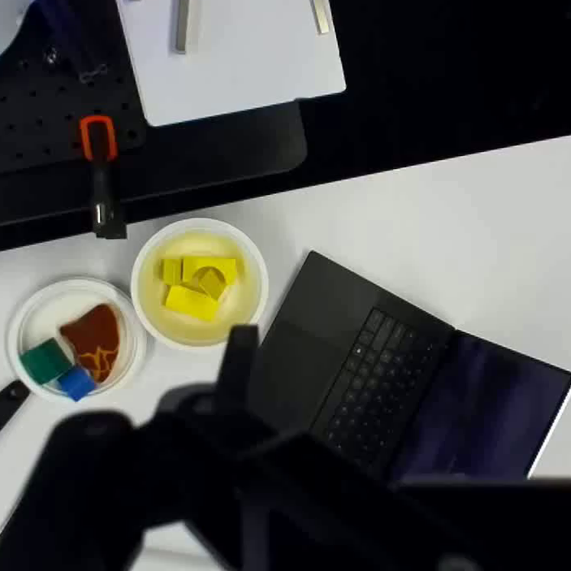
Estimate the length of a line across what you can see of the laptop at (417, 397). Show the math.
True size ≈ 34.6 cm
Endpoints: (269, 328), (539, 455)
Apparent size = √((539 − 269)² + (455 − 328)²) = 298 px
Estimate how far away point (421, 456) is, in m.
0.765
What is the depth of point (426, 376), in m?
0.819
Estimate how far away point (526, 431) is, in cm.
61.7
